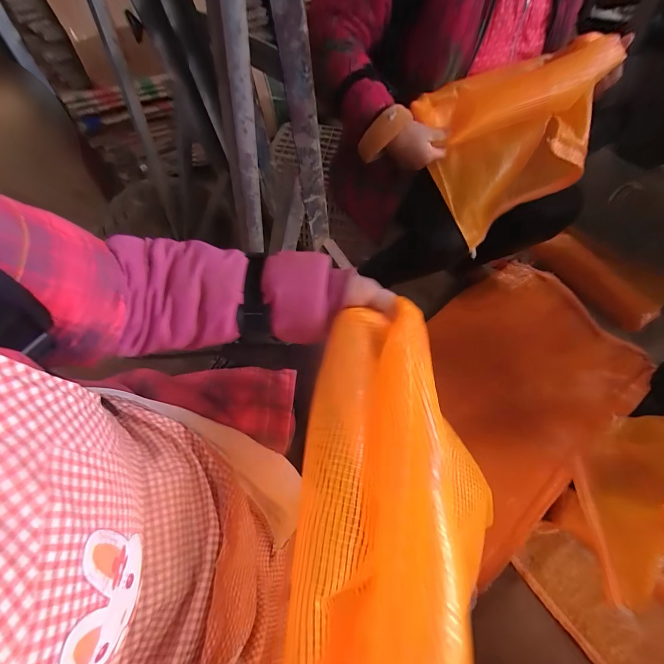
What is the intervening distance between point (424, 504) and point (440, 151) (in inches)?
24.70

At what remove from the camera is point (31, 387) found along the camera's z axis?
15.9 cm

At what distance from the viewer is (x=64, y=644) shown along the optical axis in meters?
0.14

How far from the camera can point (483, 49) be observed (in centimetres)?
59.2

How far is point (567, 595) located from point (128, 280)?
3.173ft

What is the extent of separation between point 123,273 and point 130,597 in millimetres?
242

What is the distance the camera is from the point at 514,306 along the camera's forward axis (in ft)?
3.24

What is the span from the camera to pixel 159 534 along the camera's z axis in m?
0.27

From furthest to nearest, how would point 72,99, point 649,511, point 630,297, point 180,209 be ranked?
point 630,297 > point 72,99 > point 180,209 > point 649,511

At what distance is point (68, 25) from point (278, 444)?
3.827ft

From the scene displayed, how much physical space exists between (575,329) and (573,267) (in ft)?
0.97

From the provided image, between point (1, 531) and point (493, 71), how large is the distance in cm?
90.3

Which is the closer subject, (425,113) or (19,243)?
(19,243)

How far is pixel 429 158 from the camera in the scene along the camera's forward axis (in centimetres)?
61.2

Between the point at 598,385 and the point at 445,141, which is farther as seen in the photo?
the point at 598,385

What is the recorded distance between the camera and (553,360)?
896 mm

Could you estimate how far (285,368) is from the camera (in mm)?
433

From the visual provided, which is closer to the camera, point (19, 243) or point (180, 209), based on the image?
point (19, 243)

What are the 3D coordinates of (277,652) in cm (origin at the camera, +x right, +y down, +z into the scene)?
(-6.7, 39.3, 39.4)

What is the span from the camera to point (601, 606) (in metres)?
0.65

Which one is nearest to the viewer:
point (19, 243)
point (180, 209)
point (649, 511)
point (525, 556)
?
point (19, 243)

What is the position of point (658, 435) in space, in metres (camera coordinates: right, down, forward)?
(0.592, 0.187, 0.582)

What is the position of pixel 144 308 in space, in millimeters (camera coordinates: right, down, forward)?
(-175, -22, 300)
